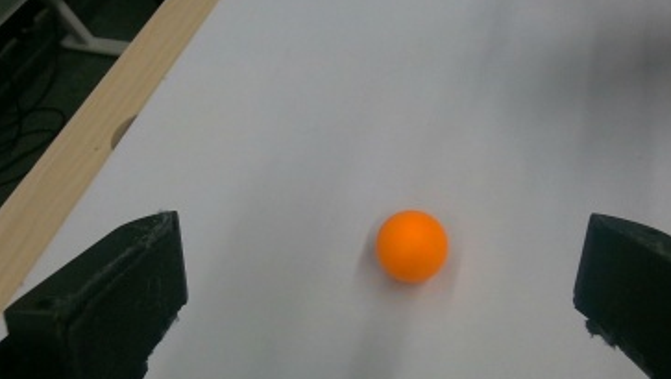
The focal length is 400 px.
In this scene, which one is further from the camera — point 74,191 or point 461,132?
point 74,191

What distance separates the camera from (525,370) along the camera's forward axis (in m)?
0.204

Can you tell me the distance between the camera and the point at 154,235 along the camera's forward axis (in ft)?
0.247

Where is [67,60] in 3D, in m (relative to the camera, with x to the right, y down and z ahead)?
(-1.045, -0.505, 1.590)

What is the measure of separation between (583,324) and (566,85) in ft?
0.563

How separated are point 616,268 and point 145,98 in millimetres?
407

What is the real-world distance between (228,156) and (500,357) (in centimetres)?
23.1

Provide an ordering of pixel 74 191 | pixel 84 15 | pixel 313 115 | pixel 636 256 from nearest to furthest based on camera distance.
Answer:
pixel 636 256 < pixel 313 115 < pixel 74 191 < pixel 84 15

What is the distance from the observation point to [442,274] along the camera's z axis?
23.7 centimetres

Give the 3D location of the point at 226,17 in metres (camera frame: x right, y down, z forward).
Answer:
(-0.108, -0.171, 0.404)

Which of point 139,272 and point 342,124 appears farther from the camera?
point 342,124

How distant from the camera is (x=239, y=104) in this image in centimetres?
33.9

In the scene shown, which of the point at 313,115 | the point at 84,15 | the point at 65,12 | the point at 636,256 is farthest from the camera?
the point at 84,15

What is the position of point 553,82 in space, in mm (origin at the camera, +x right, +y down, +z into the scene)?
(161, -79, 293)

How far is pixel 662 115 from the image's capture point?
0.263 metres

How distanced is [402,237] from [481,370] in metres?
0.082

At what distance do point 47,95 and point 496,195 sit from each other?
5.736 ft

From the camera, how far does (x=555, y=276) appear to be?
0.225m

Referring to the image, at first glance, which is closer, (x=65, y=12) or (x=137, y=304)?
(x=137, y=304)

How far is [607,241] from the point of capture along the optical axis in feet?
0.238

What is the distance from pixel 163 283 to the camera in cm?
7.7

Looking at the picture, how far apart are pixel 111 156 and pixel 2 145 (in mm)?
1454

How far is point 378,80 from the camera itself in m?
0.325
